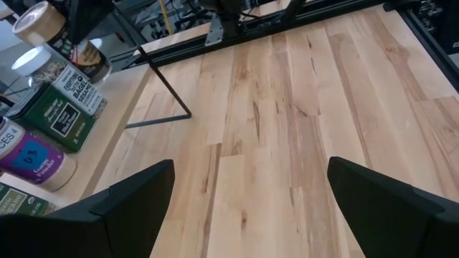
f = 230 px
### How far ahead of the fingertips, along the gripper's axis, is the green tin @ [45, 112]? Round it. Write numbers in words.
seventeen centimetres

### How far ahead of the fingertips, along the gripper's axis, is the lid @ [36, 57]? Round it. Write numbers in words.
twenty centimetres

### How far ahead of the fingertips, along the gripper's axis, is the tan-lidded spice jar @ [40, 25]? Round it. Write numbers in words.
twenty-three centimetres

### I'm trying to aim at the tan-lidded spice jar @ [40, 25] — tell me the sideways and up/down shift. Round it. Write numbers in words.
left by twenty-six centimetres; up by eight centimetres

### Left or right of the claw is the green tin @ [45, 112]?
left

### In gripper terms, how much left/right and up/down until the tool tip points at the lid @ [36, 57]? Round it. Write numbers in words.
left by twenty-five centimetres; up by four centimetres

